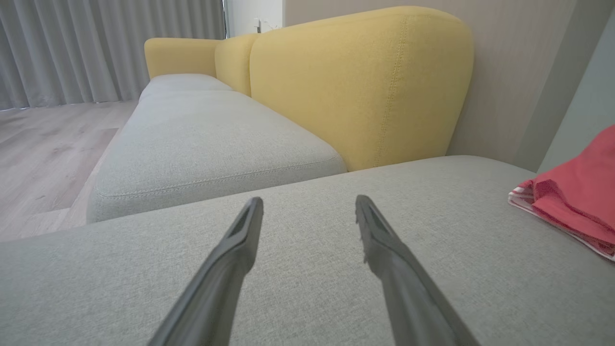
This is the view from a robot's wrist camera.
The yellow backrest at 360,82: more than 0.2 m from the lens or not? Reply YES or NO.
YES
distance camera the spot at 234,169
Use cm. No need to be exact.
48 cm
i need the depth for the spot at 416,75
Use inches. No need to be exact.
20 in
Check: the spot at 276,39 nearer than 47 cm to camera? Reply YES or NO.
NO
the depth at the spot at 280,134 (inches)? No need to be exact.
25 in
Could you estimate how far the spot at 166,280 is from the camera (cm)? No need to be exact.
19 cm
